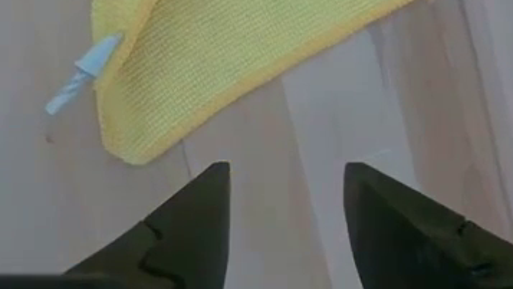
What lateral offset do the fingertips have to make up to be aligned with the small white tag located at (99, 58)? left by 2.6 in
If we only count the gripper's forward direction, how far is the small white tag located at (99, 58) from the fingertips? 3.1 in
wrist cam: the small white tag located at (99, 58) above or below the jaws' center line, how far up by 0.3 in
